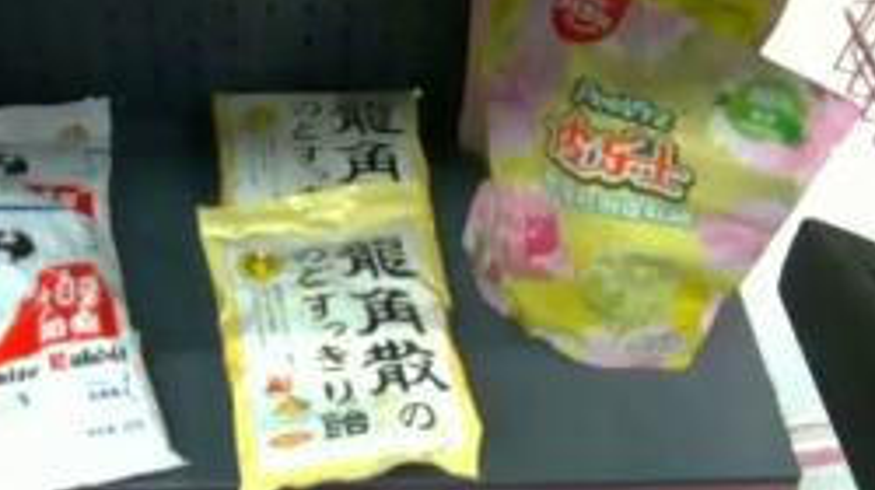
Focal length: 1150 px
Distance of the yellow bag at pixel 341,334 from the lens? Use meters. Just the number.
0.618
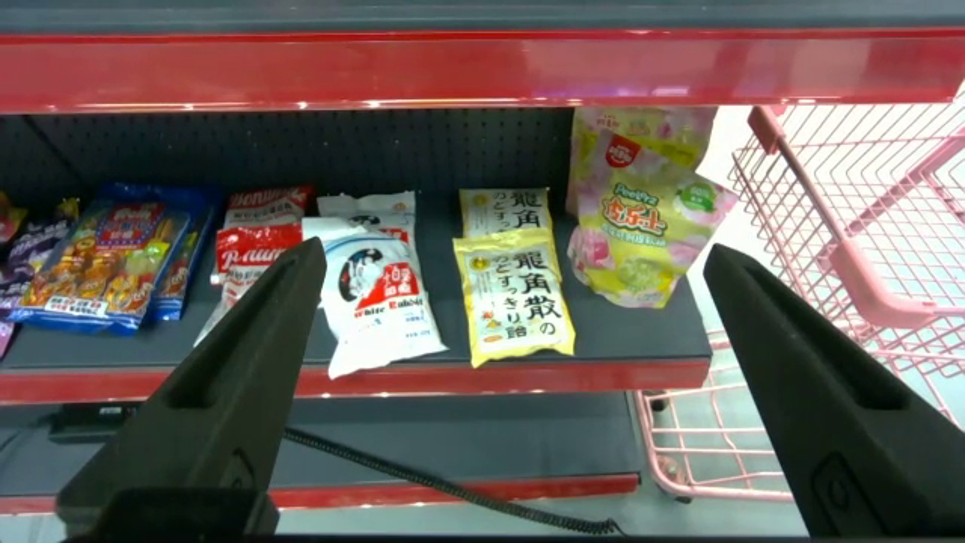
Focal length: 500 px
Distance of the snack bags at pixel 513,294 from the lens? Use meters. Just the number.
0.617
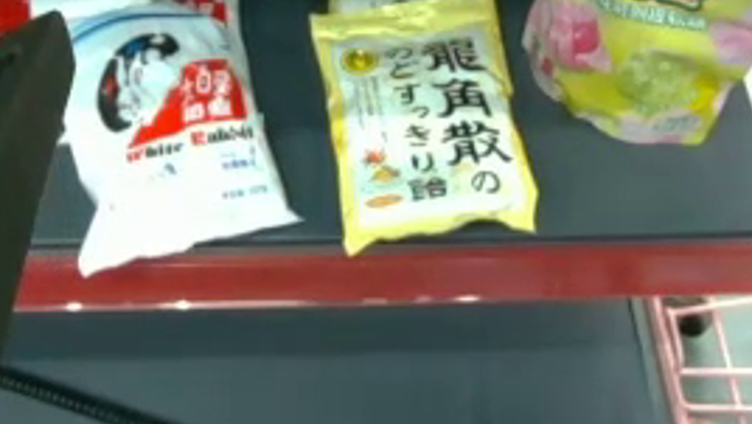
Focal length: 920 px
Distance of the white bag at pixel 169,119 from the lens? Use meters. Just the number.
0.583
